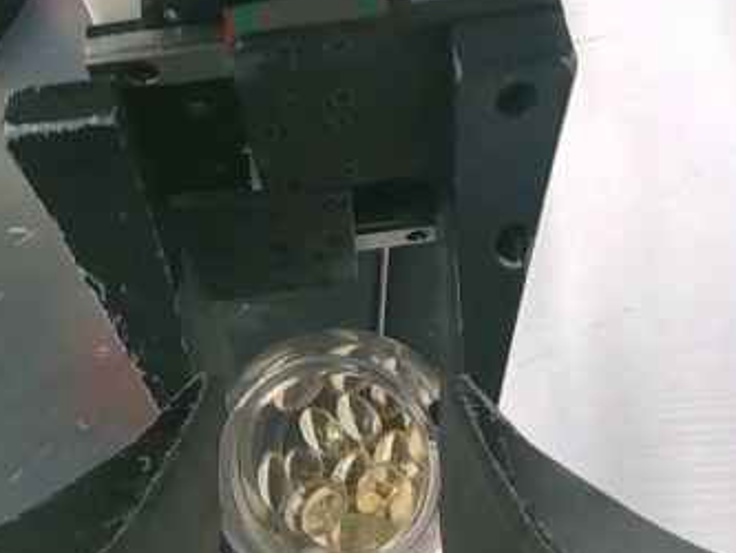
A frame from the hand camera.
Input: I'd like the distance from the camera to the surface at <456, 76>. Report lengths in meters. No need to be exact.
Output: 0.15 meters.
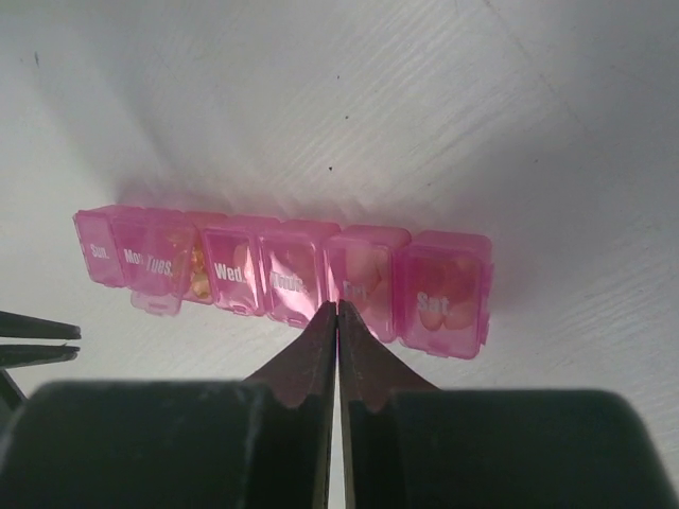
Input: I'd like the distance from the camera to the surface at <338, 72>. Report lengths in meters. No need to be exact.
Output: 0.16 meters.
